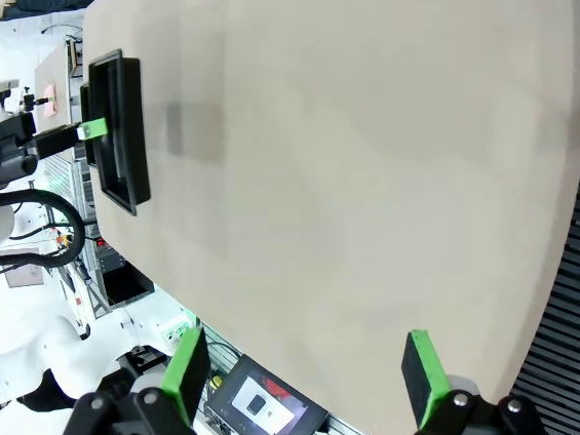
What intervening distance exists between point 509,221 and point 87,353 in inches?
33.83

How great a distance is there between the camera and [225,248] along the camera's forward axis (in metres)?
0.468

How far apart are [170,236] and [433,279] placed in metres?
0.430

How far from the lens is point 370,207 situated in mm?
299

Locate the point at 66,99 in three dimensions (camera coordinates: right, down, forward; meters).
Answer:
(-1.062, -0.573, 1.462)

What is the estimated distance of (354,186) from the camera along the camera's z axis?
0.305m

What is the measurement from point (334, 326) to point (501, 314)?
17.5 cm

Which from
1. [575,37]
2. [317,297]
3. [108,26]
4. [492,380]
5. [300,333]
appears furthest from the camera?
[108,26]

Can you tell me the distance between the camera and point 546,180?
0.194 metres

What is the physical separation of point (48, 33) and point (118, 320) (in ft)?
10.064

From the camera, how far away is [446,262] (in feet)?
0.855

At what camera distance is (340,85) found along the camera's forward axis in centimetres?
28.9

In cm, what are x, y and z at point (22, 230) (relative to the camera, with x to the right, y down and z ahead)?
(-140.5, 4.9, 156.8)

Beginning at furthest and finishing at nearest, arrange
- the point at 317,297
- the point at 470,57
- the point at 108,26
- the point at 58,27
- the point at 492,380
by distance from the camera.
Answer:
the point at 58,27
the point at 108,26
the point at 317,297
the point at 492,380
the point at 470,57

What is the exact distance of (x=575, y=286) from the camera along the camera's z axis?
174 mm

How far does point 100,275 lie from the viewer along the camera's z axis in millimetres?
2005

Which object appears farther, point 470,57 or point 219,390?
point 219,390

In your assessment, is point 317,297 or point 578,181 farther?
point 317,297

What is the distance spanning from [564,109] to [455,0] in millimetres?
102

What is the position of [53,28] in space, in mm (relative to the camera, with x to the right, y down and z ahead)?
(-2120, -1724, 2506)

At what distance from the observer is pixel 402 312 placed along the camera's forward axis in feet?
0.981

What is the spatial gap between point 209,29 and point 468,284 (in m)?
0.378

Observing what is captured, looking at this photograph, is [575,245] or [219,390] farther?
[219,390]
